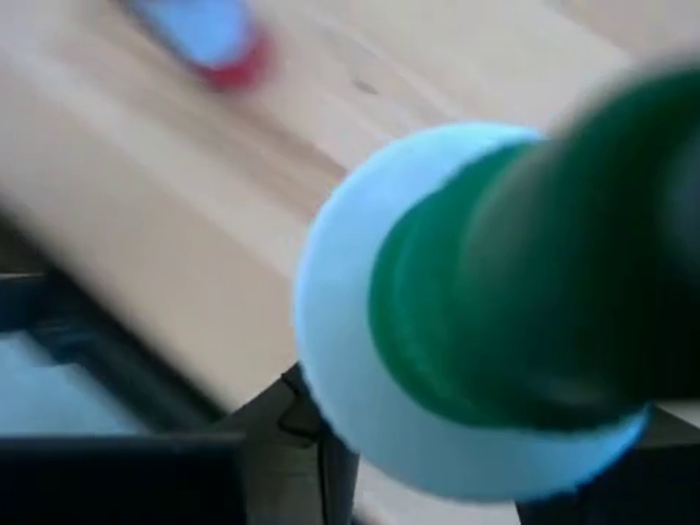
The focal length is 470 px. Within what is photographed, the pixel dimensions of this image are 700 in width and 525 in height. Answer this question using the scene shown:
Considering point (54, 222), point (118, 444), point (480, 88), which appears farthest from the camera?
point (54, 222)

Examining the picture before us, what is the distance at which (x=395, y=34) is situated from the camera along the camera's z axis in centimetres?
18.1

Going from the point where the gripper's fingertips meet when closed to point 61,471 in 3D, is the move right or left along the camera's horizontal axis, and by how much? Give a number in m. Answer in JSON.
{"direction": "left", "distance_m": 0.039}

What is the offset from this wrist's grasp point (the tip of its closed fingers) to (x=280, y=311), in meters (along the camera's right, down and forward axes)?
(-0.044, 0.000, 0.071)

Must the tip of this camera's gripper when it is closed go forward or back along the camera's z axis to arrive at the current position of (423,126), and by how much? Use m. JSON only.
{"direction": "forward", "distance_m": 0.067}

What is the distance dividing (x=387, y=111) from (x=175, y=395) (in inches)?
5.25

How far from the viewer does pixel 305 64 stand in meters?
0.187

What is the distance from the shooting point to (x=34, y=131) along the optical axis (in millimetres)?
209

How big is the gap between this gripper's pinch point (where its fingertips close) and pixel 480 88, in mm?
109

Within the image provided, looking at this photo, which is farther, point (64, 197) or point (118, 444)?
point (64, 197)

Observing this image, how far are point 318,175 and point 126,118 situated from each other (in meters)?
0.086

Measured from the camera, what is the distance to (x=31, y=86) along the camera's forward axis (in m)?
0.211

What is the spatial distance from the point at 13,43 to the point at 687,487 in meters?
0.274

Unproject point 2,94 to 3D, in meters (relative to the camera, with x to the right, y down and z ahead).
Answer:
(-0.149, -0.073, 0.214)

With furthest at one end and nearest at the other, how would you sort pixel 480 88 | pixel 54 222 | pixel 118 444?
1. pixel 54 222
2. pixel 480 88
3. pixel 118 444

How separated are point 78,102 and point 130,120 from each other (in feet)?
0.086

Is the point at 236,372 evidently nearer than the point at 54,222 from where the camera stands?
Yes

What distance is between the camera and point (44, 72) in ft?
0.690

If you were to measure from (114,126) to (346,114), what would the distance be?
0.319 feet

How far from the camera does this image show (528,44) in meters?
0.170

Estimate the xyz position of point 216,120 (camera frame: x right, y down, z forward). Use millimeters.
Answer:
(-53, -57, 192)

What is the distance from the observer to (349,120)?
0.594 feet

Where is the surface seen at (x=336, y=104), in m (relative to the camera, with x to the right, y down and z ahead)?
(-0.005, -0.061, 0.183)

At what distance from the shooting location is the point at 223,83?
0.182m

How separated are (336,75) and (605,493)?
0.167 meters

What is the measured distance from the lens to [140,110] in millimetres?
199

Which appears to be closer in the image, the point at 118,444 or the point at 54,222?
the point at 118,444
